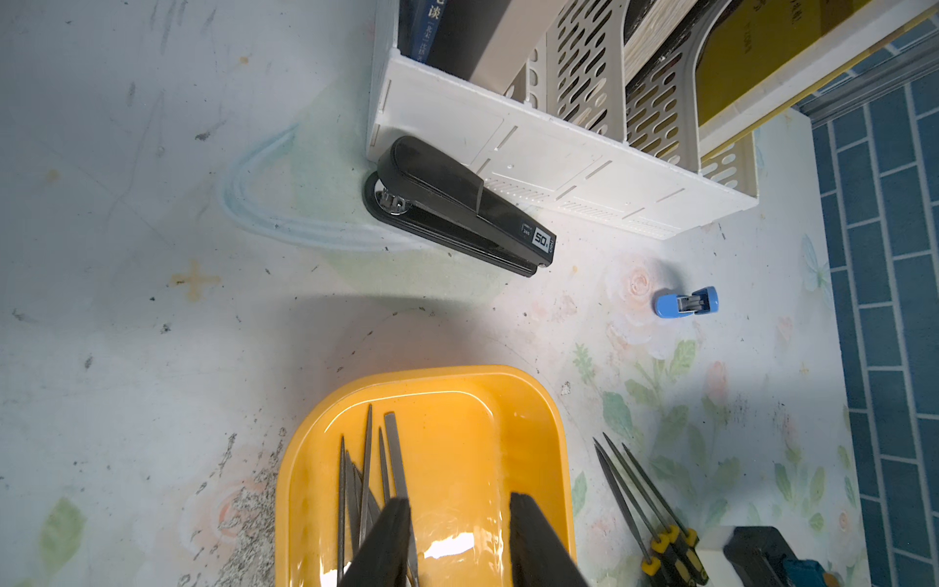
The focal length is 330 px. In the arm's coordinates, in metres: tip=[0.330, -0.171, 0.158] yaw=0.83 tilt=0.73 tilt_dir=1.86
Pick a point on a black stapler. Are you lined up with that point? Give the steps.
Black stapler: at (422, 194)
Spot straight below the gripper: (372, 421)
Offset right in the image: about 0.019 m
Offset up in the image: about 0.135 m
Image right, in the arm's axes = (cos(yaw), sin(yaw)) = (cos(0.83), sin(0.83)) = (0.675, 0.738)
Image up, in the arm's axes = (-sin(yaw), cos(yaw)) = (-0.738, 0.675)
Move = offset right * image right + offset up * image up = 0.019 * (0.675, 0.738) + 0.135 * (-0.738, 0.675) = (-0.087, 0.105) m
Target = tip + move = (0.330, -0.171) + (-0.087, 0.105) = (0.243, -0.066) m
Length of the move = sqrt((-0.087)^2 + 0.105^2) = 0.136 m
Lined up (within 0.02 m)? 0.136 >= 0.02, so no
